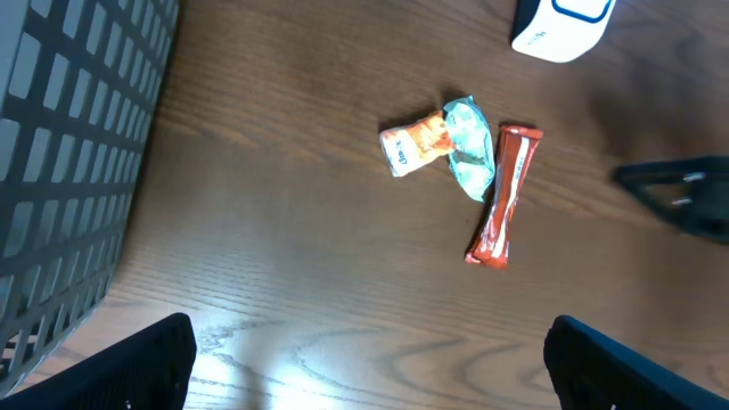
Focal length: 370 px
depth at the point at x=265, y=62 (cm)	39.9
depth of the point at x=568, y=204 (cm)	48.4
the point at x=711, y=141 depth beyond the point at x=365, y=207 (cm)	10.8
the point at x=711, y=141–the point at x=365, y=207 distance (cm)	52.4
